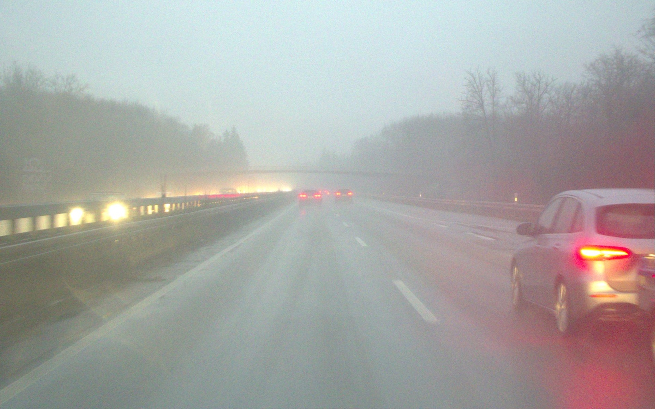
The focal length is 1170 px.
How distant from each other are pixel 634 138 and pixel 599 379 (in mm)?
2096

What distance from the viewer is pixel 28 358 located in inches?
419

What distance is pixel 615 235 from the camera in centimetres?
1019

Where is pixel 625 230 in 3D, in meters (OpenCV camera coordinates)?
(2.59, 0.26, 10.10)

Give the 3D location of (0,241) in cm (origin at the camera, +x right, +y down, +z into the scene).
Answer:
(-439, 56, 1582)

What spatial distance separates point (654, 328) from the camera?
9.98 m

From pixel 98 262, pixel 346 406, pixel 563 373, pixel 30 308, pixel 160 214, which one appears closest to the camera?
pixel 346 406

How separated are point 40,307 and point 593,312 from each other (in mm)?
6159

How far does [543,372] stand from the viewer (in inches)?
385

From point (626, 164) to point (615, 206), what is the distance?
0.38m

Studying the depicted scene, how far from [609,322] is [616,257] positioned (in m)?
0.57

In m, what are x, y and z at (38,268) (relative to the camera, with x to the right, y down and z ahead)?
(-4.13, 0.97, 16.81)

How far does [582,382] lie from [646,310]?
0.91m

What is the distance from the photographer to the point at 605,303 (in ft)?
33.9

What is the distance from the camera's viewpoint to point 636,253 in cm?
1012

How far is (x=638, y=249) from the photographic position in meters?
10.1

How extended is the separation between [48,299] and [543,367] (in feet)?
19.6

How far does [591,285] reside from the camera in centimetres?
1023

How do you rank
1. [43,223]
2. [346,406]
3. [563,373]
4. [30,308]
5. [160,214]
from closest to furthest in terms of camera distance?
1. [346,406]
2. [563,373]
3. [30,308]
4. [43,223]
5. [160,214]

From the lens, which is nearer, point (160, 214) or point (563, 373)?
point (563, 373)

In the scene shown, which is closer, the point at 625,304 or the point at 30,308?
the point at 625,304

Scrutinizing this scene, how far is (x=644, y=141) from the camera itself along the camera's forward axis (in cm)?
1010
